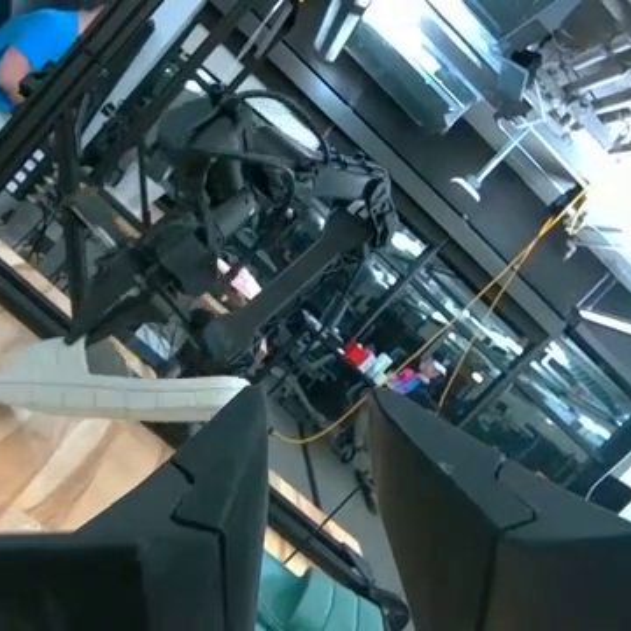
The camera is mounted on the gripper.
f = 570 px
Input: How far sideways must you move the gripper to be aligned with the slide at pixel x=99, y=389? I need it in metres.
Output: To line the gripper up with the slide at pixel x=99, y=389, it needs to move 0.153 m to the left.
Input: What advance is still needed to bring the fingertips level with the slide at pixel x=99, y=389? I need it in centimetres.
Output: Only counting the approach direction, the slide at pixel x=99, y=389 is forward of the fingertip plane by 30.6 cm.
